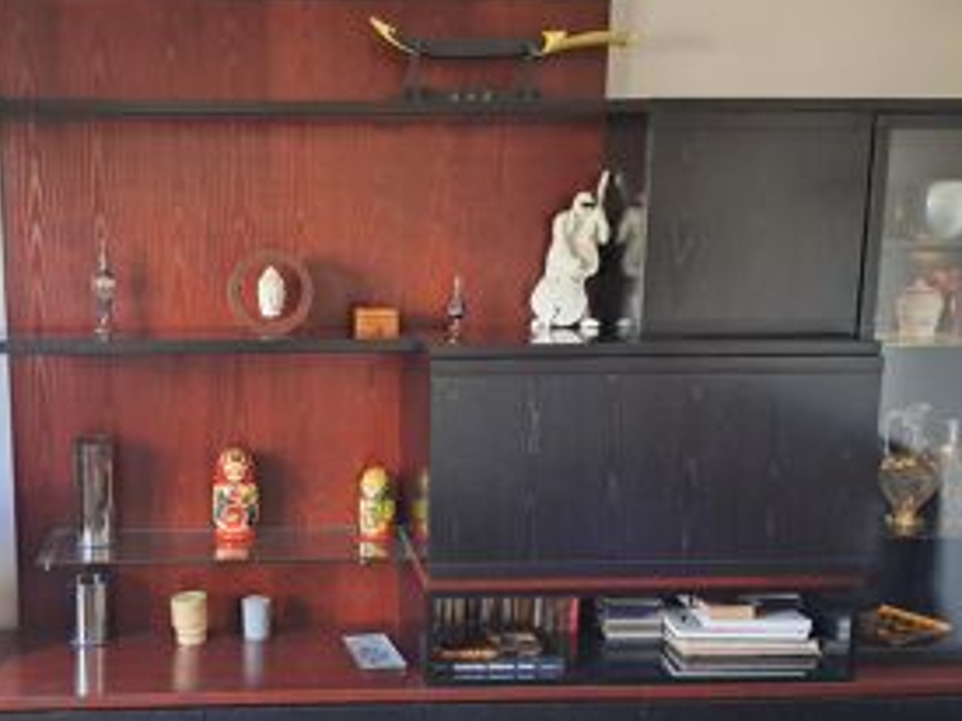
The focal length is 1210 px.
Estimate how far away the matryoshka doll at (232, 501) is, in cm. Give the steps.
Edge pixels: (235, 445), (234, 556)
Actual span ≈ 28.2 cm
Span in pixels = sqrt((235 - 234)^2 + (556 - 445)^2) = 111 px
Distance = focal length * actual span / span in pixels = 1210 * 28.2 / 111 = 307.4 cm
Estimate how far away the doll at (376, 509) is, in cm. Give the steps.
Edge pixels: (378, 465), (375, 543)
Actual span ≈ 20.0 cm
Span in pixels = sqrt((378 - 375)^2 + (543 - 465)^2) = 78 px
Distance = focal length * actual span / span in pixels = 1210 * 20.0 / 78 = 310.3 cm
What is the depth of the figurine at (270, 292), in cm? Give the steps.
Edge pixels: (270, 264), (270, 320)
Actual span ≈ 13.6 cm
Span in pixels = 320 - 264 = 56 px
Distance = focal length * actual span / span in pixels = 1210 * 13.6 / 56 = 293.9 cm
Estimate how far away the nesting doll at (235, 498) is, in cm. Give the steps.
Edge pixels: (235, 445), (235, 548)
Actual span ≈ 26.1 cm
Span in pixels = 548 - 445 = 103 px
Distance = focal length * actual span / span in pixels = 1210 * 26.1 / 103 = 306.6 cm
